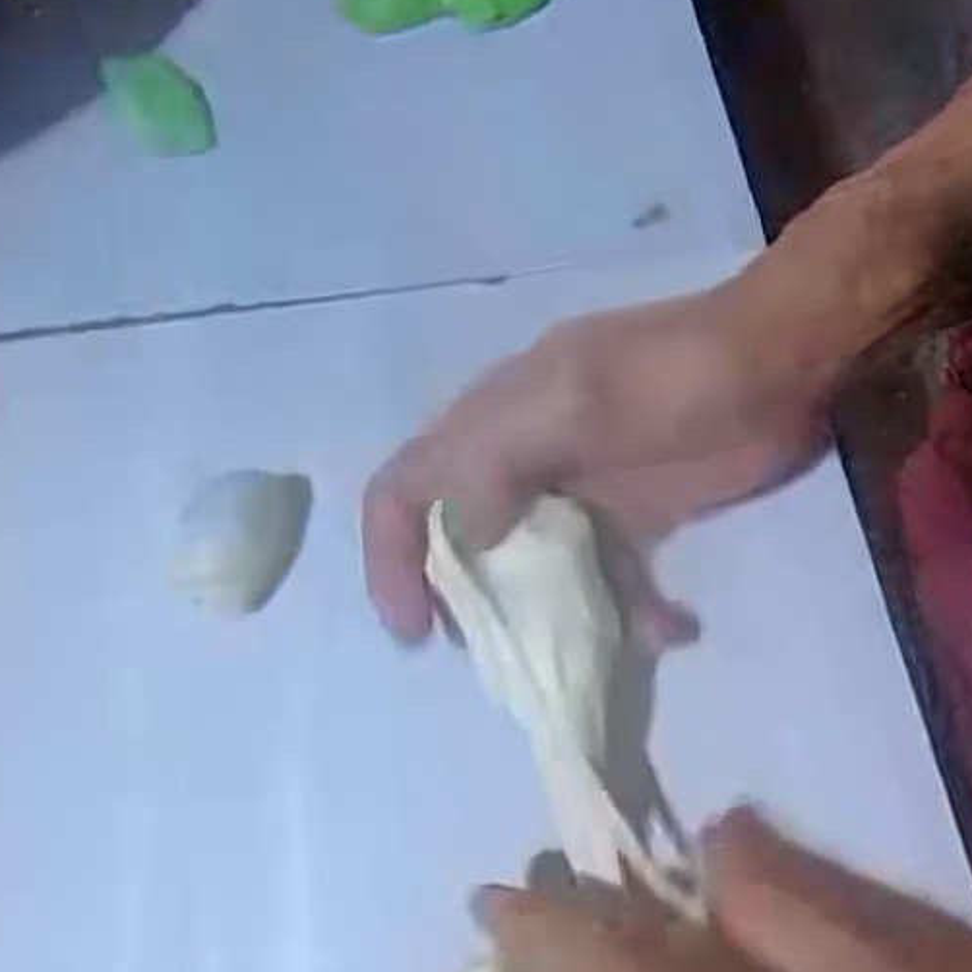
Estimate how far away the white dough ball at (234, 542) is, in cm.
38.8
